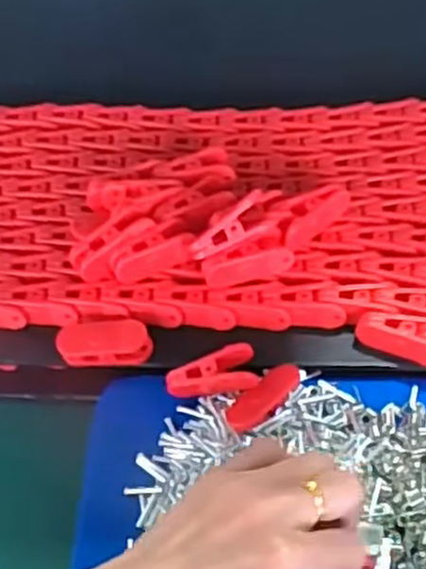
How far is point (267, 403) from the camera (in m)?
0.389
